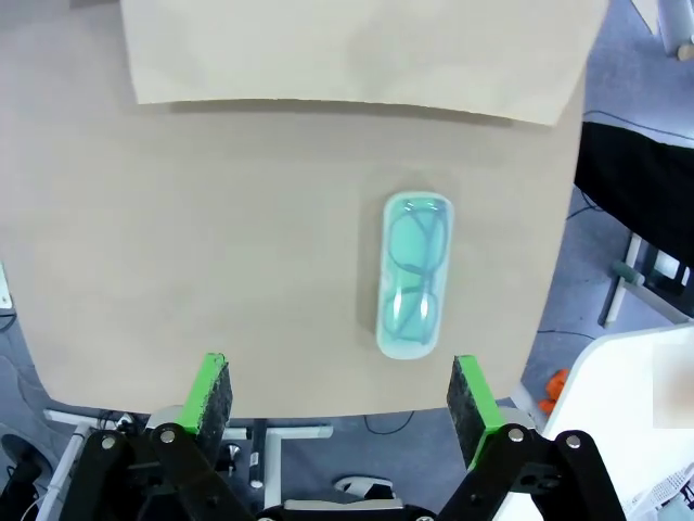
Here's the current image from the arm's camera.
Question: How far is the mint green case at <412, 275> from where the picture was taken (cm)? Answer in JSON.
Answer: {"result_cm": 33.6}

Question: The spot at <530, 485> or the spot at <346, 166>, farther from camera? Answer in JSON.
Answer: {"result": "spot at <346, 166>"}

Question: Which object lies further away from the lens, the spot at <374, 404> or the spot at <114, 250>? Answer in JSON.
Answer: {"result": "spot at <374, 404>"}

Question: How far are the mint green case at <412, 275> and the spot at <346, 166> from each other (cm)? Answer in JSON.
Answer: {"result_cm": 10.9}

